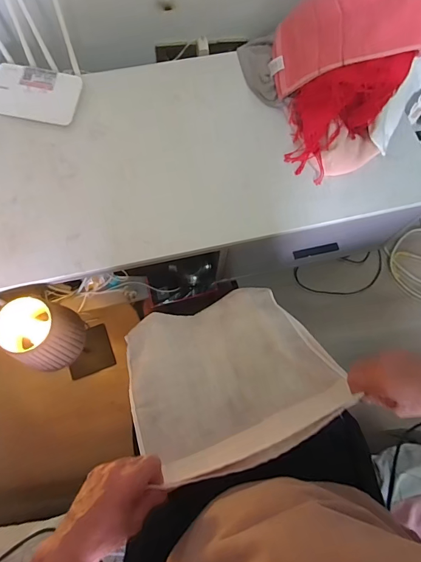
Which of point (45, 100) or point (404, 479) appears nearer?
point (404, 479)

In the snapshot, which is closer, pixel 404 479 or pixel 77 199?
pixel 404 479

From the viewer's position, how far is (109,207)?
778 mm

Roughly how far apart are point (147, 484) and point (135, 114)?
78.2 cm

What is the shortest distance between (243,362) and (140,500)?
288mm

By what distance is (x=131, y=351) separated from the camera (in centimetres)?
68.8

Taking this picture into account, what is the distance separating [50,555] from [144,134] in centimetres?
77.7

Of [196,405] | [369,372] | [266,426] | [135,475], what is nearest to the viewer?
[135,475]

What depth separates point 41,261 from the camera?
749 mm

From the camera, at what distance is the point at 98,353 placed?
1096 mm

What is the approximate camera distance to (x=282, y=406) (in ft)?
1.85

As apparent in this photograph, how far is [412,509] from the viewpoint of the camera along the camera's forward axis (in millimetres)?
590

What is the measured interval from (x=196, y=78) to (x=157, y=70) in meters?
0.10

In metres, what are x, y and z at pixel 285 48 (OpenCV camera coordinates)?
(0.164, -0.511, 0.800)

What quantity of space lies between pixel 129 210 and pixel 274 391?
45.9 cm

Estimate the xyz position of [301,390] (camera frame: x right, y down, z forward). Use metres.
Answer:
(0.136, 0.165, 0.568)

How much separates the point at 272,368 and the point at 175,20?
924 millimetres

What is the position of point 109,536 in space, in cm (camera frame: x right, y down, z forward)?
(-10.6, 26.6, 39.8)

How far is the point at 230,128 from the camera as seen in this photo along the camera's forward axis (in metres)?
0.86

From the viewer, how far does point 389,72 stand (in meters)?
0.70

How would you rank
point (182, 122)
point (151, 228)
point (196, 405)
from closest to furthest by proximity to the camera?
point (196, 405)
point (151, 228)
point (182, 122)

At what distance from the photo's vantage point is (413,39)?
0.66 m

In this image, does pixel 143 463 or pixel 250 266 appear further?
pixel 250 266
